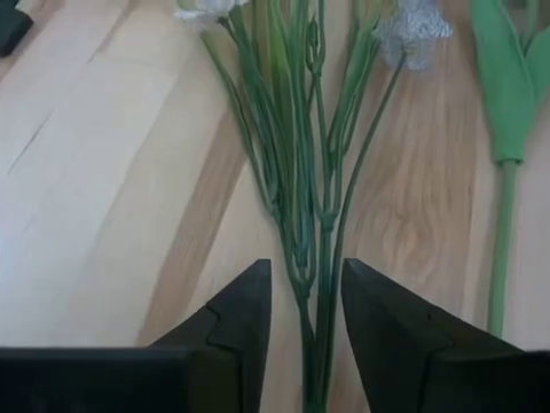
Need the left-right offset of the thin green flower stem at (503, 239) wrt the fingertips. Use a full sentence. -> The sideways correction needed to align the end effector with the thin green flower stem at (503, 239) is 7.4 centimeters to the right.
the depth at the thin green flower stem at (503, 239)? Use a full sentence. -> The photo places the thin green flower stem at (503, 239) at a depth of 13.5 centimeters.
